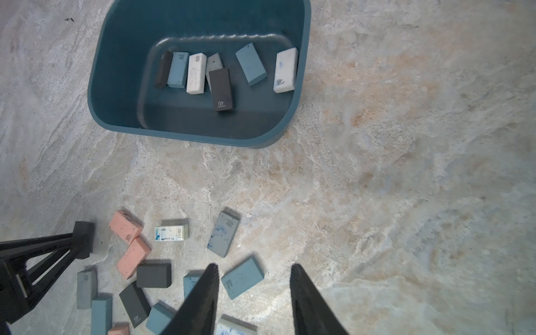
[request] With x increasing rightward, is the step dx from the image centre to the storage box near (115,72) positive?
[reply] No
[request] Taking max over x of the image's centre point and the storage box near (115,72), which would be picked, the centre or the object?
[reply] The centre
